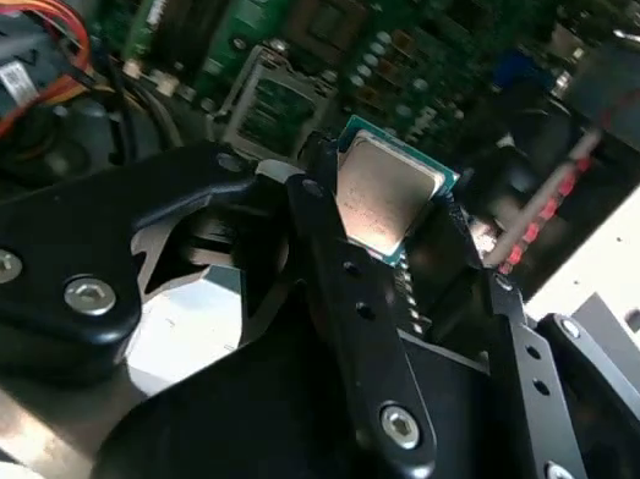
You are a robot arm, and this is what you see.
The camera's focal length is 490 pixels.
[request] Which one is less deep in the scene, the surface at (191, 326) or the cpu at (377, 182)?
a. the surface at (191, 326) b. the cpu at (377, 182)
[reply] b
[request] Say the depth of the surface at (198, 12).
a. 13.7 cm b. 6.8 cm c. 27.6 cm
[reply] c
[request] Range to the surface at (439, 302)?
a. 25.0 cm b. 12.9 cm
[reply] b
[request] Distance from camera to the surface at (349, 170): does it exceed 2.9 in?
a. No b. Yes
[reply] b
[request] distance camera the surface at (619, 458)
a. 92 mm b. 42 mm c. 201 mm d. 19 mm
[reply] a
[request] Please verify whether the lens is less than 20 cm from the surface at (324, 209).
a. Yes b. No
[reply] a
